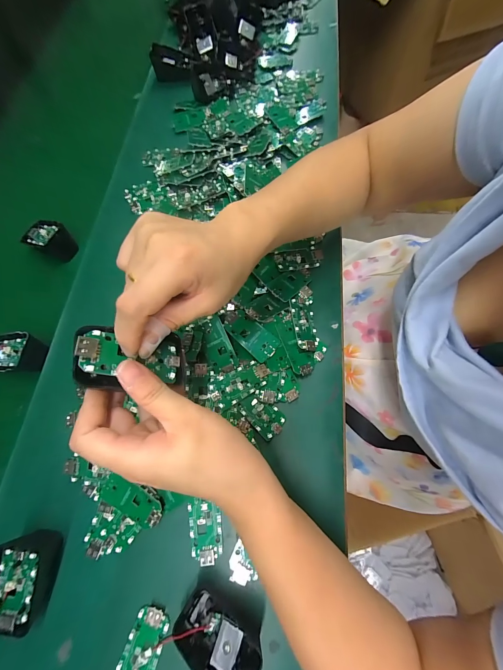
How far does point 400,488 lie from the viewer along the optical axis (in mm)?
392

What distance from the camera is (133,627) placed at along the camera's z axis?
23.9cm

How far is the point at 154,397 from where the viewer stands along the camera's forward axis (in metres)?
0.169

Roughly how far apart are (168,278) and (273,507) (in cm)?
14.8

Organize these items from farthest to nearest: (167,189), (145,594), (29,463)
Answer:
(167,189) > (29,463) > (145,594)

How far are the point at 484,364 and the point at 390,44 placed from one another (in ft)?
3.470

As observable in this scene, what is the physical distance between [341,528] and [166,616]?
17.3 centimetres

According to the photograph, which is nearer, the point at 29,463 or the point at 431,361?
the point at 431,361

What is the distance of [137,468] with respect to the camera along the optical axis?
154 mm

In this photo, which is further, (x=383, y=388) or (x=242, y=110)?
(x=242, y=110)

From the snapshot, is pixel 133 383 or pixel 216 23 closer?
pixel 133 383

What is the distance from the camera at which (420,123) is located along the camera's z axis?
0.231 meters

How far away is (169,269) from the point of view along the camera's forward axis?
151 mm

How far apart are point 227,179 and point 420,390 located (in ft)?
1.116

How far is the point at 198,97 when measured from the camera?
0.462 metres

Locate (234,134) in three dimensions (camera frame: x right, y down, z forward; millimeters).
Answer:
(-26, -305, 418)

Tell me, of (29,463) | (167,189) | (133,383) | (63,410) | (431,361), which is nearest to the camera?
(133,383)

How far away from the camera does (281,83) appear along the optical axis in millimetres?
475

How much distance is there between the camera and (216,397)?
281 millimetres

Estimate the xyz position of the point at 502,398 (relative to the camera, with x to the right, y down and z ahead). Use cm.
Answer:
(14.8, 3.8, 16.2)

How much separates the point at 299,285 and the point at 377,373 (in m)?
0.142

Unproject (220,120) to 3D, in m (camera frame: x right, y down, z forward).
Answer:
(-0.048, -0.334, 0.427)

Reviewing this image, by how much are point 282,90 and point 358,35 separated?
49.8cm
